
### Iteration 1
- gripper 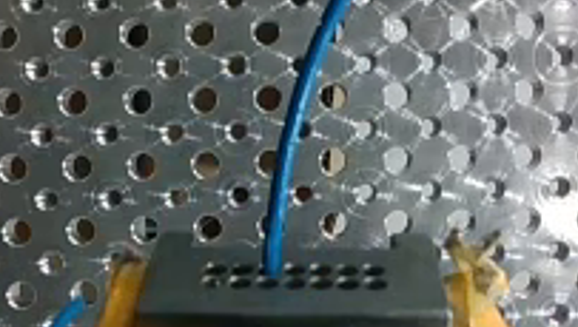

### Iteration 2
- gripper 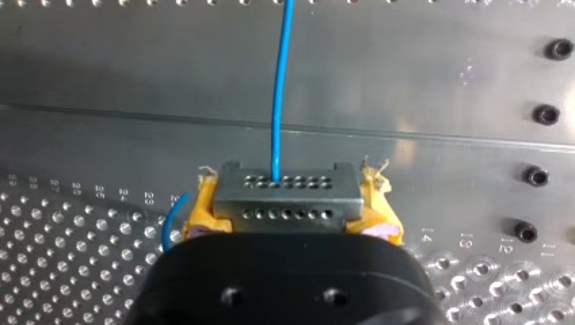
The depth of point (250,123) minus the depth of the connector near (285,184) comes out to 14 cm.
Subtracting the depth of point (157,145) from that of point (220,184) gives -16 cm.
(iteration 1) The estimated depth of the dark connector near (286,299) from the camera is 12 cm.
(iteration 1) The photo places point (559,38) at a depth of 28 cm.
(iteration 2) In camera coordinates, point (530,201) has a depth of 22 cm.
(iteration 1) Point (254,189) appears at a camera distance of 28 cm.
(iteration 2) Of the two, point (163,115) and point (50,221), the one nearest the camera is point (163,115).
